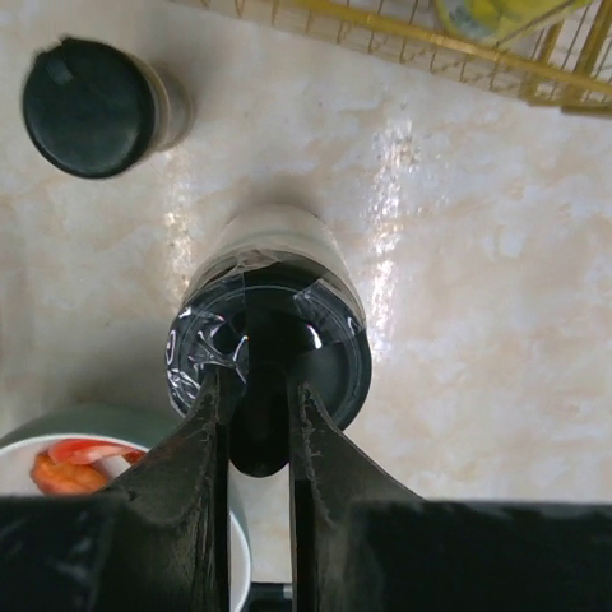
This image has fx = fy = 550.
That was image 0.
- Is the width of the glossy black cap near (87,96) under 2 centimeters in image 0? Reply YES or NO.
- NO
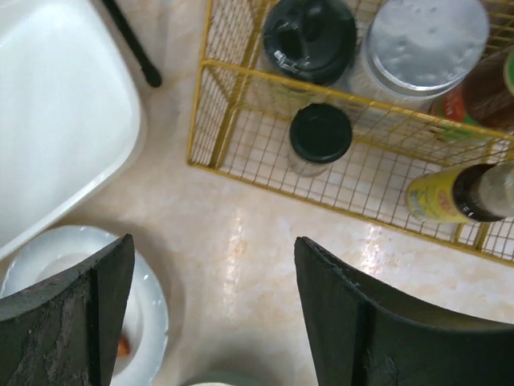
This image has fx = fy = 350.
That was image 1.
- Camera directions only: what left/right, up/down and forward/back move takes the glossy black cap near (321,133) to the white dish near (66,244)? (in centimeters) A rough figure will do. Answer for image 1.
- 24 centimeters to the left / 10 centimeters down / 15 centimeters forward
